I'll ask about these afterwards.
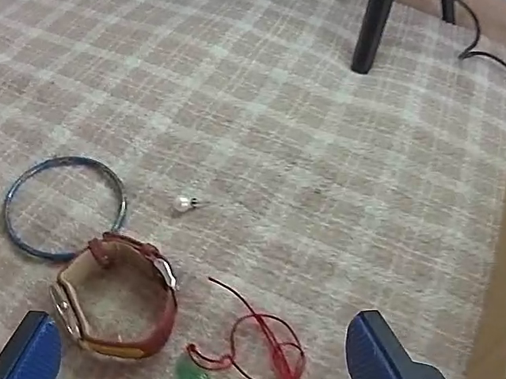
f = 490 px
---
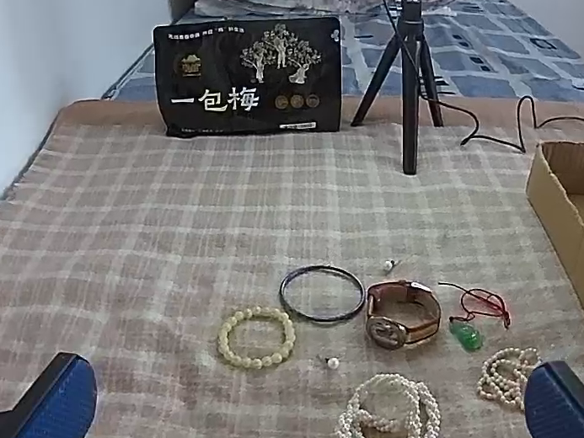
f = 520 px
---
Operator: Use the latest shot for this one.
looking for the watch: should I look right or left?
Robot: Right
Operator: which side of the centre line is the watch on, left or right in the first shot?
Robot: Left
